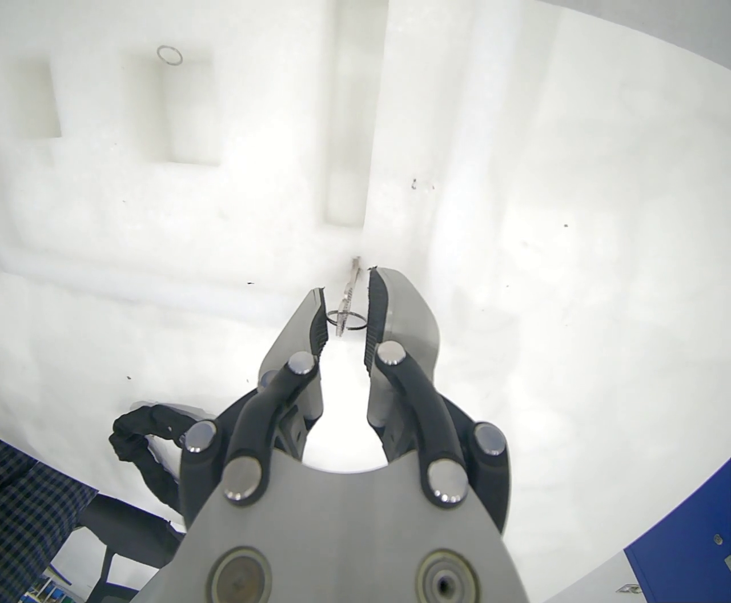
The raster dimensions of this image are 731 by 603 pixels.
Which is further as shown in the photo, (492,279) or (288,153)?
(492,279)

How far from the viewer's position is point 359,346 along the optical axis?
20.7cm

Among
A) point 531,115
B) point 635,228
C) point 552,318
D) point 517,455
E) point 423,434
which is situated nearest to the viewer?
point 423,434

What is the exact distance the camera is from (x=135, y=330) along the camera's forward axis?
0.775ft

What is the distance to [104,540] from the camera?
84.5 cm

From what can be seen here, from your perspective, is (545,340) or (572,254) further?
(545,340)

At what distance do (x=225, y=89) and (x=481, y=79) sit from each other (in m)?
0.121

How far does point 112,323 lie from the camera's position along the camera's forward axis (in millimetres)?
237

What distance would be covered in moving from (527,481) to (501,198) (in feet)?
0.844

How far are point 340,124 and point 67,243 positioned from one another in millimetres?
228

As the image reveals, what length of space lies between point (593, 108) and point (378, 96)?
9.7cm

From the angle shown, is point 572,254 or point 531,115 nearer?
point 531,115

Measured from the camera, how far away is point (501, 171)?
0.133 m

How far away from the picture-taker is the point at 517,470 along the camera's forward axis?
236 millimetres

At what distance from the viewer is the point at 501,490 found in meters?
0.061

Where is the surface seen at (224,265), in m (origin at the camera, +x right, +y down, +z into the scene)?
(-0.089, -0.018, 0.187)

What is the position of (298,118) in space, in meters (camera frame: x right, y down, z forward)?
(-0.028, -0.086, 0.134)

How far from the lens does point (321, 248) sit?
170 millimetres

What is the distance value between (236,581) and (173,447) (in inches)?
13.22

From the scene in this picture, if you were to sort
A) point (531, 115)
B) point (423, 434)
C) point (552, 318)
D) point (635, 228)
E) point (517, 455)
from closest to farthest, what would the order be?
point (423, 434) < point (531, 115) < point (635, 228) < point (552, 318) < point (517, 455)

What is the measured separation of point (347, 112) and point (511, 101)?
7.4cm

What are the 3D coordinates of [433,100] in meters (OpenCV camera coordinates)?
(0.035, -0.086, 0.120)

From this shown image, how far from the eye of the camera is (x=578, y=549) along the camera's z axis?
10.62 inches
